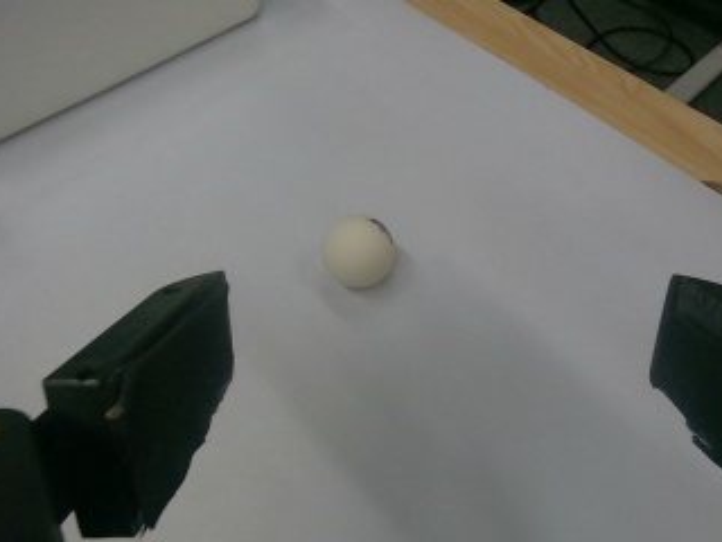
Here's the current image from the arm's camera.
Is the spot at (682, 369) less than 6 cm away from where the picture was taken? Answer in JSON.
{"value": false}
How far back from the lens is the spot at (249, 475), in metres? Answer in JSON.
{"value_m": 0.236}
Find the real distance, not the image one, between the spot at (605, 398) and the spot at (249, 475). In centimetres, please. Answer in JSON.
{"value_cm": 18.7}
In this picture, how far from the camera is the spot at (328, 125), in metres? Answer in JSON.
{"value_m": 0.350}
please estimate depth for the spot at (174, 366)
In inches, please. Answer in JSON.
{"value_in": 2.8}
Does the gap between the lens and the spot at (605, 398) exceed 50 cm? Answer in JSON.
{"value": false}
